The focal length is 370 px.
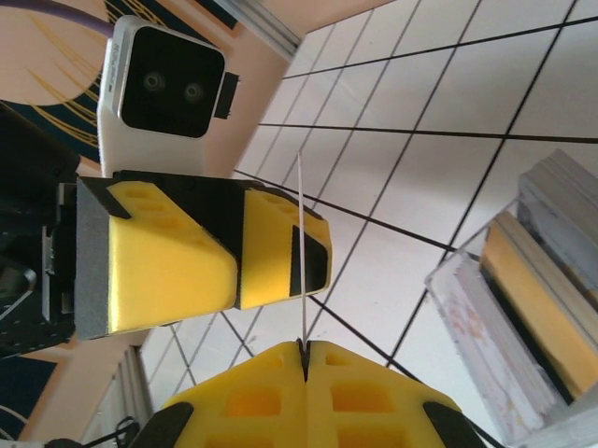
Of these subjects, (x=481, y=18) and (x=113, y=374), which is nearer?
(x=481, y=18)

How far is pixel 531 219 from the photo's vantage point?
0.19m

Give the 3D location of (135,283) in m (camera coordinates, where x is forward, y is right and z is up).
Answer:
(0.105, -0.046, -0.016)

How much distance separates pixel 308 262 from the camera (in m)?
0.14

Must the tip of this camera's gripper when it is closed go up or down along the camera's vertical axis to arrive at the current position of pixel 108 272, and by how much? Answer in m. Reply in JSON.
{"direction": "up", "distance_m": 0.022}

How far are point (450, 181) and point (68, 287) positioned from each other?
0.29m

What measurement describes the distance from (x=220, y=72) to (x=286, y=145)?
1.399ft

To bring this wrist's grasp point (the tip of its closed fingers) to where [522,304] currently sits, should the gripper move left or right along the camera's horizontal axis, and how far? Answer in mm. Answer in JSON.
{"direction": "right", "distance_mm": 119}

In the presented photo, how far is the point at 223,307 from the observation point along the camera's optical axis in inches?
4.25

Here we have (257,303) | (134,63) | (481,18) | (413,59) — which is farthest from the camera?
(413,59)

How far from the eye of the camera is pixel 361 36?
537 millimetres

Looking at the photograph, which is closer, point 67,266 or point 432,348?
point 67,266

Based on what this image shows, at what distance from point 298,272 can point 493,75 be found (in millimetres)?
292

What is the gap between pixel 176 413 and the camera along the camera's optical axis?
60mm

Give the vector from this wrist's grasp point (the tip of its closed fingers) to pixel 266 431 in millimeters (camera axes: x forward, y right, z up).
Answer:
(-37, -7, 3)

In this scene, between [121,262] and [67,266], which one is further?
[67,266]

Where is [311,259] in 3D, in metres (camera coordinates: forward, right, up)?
(0.140, 0.005, -0.012)

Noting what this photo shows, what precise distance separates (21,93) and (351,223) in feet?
1.93

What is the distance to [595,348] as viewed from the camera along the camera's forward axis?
0.15m

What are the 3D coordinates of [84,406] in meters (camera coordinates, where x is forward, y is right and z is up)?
(0.771, -0.452, -0.377)

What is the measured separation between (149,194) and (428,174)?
0.27m

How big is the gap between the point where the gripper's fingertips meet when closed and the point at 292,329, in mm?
315

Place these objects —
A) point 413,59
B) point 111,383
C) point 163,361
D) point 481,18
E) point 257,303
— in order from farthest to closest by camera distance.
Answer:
point 111,383
point 163,361
point 413,59
point 481,18
point 257,303

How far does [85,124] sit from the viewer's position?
64.8cm

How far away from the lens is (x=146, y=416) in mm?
583

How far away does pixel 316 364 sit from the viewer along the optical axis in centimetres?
7.7

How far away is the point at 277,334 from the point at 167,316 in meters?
0.32
